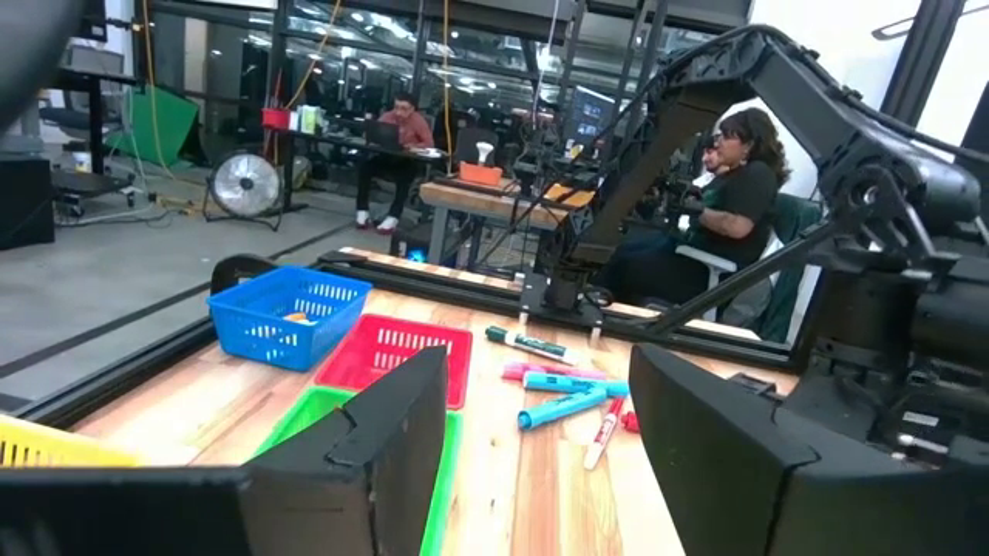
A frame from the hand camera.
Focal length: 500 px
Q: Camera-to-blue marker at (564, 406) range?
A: about 48.9 centimeters
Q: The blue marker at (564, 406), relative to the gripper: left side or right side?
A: right
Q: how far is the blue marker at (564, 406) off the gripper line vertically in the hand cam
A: 22.6 centimeters down
